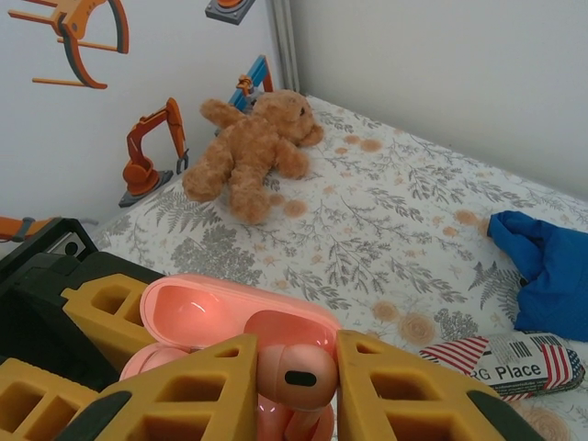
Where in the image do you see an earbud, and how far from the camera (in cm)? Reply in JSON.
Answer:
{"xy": [292, 366], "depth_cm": 8.3}

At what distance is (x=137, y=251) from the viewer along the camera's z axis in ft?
1.89

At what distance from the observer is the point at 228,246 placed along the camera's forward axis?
1.823 ft

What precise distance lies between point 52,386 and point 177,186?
0.60 metres

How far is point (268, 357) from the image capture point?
3.35 inches

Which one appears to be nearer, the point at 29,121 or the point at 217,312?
the point at 217,312

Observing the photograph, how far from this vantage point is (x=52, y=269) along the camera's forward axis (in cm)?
12.8

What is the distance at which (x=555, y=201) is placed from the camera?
1.737ft

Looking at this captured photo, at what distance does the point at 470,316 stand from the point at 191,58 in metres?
0.63

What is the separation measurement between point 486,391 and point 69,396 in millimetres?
103

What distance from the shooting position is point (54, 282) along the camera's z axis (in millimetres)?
124

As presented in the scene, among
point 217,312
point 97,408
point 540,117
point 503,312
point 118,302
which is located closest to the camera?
point 97,408

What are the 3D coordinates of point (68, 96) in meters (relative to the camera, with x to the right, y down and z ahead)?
(-0.353, -0.191, 0.558)

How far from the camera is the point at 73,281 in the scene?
4.91 inches

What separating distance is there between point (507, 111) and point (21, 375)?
657mm

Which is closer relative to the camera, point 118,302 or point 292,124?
point 118,302

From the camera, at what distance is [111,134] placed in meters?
0.63

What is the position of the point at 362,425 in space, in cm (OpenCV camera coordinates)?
(1.1, 3.2, 5.6)
